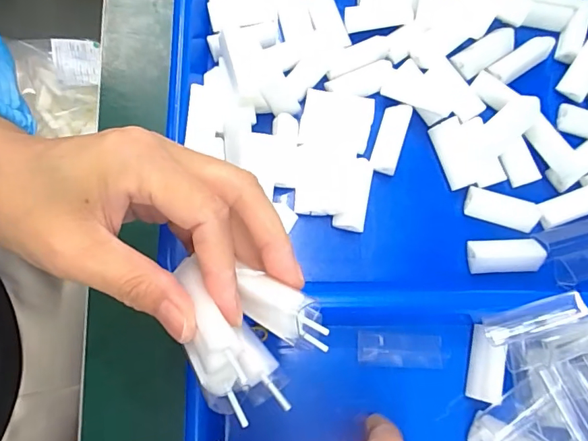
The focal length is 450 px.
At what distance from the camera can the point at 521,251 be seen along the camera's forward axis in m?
0.290

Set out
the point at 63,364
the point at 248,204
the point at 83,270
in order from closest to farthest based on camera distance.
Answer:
the point at 83,270, the point at 248,204, the point at 63,364

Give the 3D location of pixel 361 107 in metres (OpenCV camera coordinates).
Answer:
(0.045, -0.075, 0.299)

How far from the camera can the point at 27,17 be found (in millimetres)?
1176

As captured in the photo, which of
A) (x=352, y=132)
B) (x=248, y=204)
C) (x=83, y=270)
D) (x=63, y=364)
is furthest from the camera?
(x=63, y=364)

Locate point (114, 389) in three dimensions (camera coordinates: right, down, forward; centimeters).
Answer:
(-11.0, 10.4, 27.7)

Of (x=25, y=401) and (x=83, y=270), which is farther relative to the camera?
(x=25, y=401)

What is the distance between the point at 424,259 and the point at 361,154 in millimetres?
80

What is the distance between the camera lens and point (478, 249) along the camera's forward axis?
293 millimetres

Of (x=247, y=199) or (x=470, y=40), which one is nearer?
(x=247, y=199)

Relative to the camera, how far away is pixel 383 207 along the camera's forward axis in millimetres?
303

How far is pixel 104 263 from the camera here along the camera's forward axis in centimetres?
18.3

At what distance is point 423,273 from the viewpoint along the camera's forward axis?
0.962 feet

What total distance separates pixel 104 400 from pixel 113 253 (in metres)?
0.138

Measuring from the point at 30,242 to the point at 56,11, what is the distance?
124.8cm

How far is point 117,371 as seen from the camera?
0.278m

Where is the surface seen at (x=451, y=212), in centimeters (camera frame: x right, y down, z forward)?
(10.6, -0.6, 30.5)

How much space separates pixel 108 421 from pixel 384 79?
28.1cm

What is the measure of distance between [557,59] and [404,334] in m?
0.232

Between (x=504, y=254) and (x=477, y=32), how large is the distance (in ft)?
0.526

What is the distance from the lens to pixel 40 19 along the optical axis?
3.884 feet

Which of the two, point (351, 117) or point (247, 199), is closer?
point (247, 199)

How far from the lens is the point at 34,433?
0.314m
